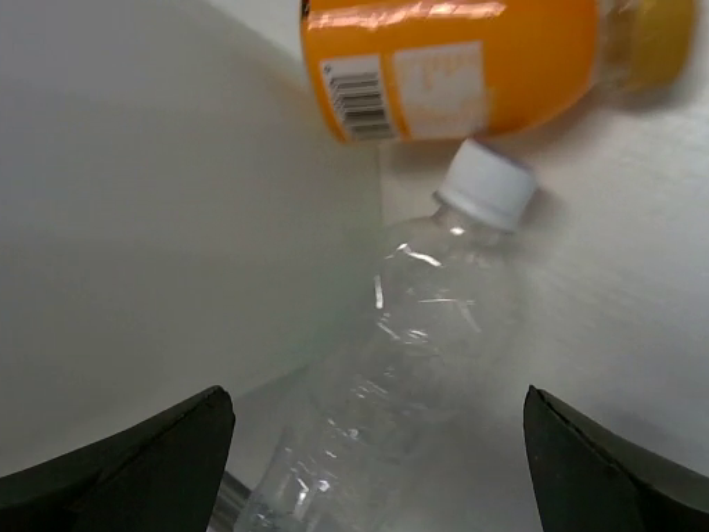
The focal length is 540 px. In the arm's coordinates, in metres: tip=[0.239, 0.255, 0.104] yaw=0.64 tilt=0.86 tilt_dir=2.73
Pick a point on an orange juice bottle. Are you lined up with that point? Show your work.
Orange juice bottle: pixel (407, 69)
Spot straight below the gripper: (496, 349)
Error right in the picture ≈ -0.007 m
Error up in the picture ≈ 0.094 m
Picture right, in the arm's axes = (cos(yaw), sin(yaw)) = (cos(0.64), sin(0.64)) = (0.802, 0.597)
Picture up, in the arm's axes = (-sin(yaw), cos(yaw)) = (-0.597, 0.802)
Move = error right * picture right + error up * picture up = -0.007 * (0.802, 0.597) + 0.094 * (-0.597, 0.802) = (-0.062, 0.071) m
Goal = tip + move = (0.239, 0.255) + (-0.062, 0.071) = (0.177, 0.326) m
Distance to move = sqrt((-0.062)^2 + 0.071^2) = 0.094 m
Lined up (within 0.02 m)? 0.094 >= 0.02, so no
